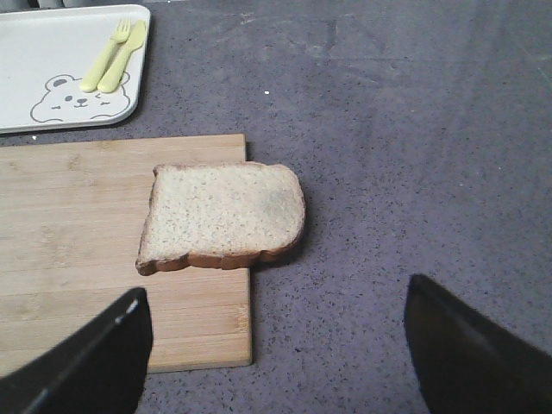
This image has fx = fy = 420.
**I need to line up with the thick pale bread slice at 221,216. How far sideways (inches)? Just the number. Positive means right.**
-2.0

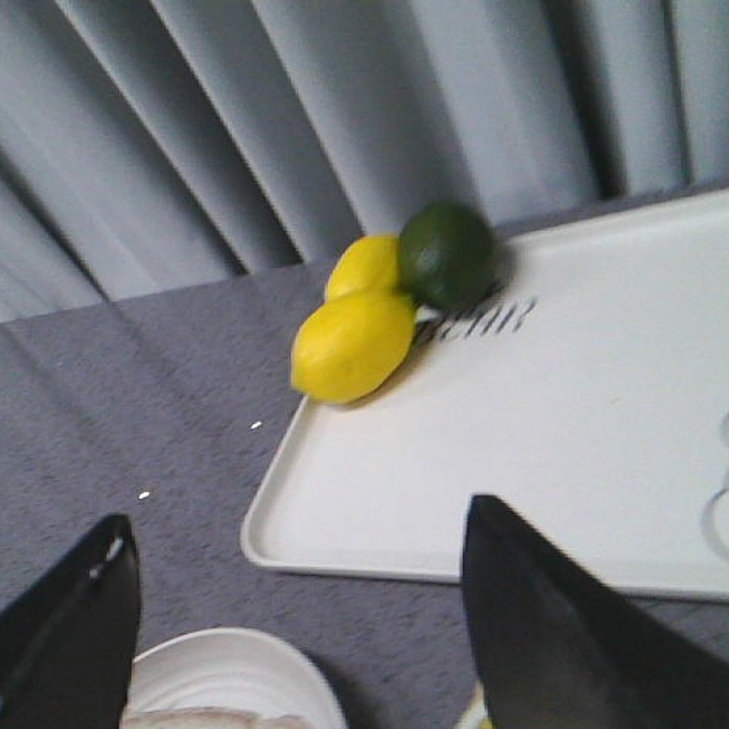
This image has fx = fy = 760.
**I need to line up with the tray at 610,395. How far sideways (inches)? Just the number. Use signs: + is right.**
6.4

